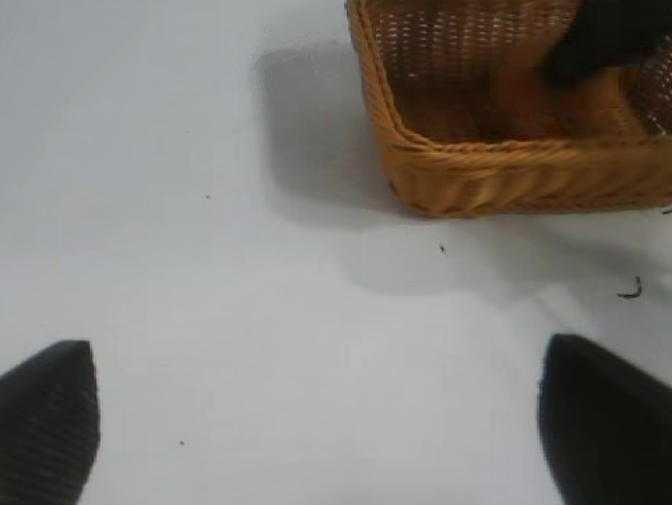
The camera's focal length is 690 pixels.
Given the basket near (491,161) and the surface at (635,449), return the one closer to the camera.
the surface at (635,449)
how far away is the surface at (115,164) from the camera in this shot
0.484 metres
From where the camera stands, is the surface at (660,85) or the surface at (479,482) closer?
the surface at (479,482)
